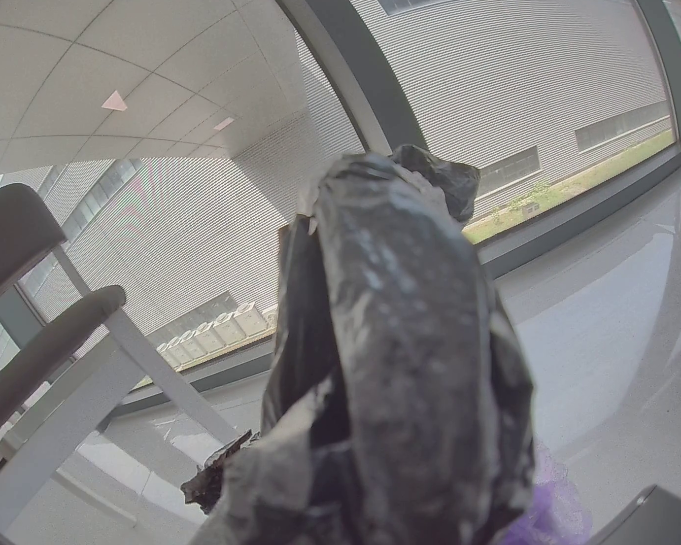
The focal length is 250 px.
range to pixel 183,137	0.481 m
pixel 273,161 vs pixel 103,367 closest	pixel 103,367
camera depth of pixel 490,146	0.561 m
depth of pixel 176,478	0.426 m
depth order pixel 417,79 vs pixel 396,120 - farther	pixel 417,79
